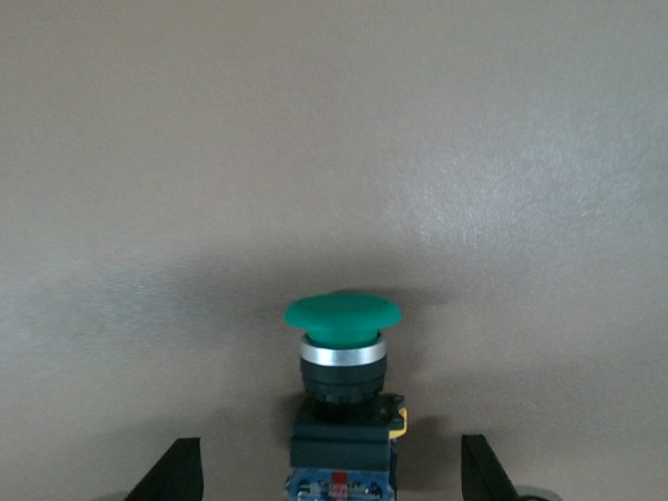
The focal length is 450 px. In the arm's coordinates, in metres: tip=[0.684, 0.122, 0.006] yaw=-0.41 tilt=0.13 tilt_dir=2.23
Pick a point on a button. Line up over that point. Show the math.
Button: pixel (338, 408)
Going straight down, the gripper lands at: (331, 445)
Offset right in the picture ≈ 0.005 m
Offset up in the picture ≈ 0.019 m
Picture right, in the arm's axes = (cos(yaw), sin(yaw)) = (cos(-0.41), sin(-0.41)) = (0.917, -0.399)
Picture up, in the arm's axes = (-sin(yaw), cos(yaw)) = (0.399, 0.917)
Move = offset right × picture right + offset up × picture up = 0.005 × (0.917, -0.399) + 0.019 × (0.399, 0.917) = (0.012, 0.015) m
Goal = tip + move = (0.684, 0.122) + (0.012, 0.015) = (0.696, 0.137) m
Length of the move = √(0.012² + 0.015²) = 0.019 m
Already lined up (within 0.02 m)? 0.019 < 0.02, so yes
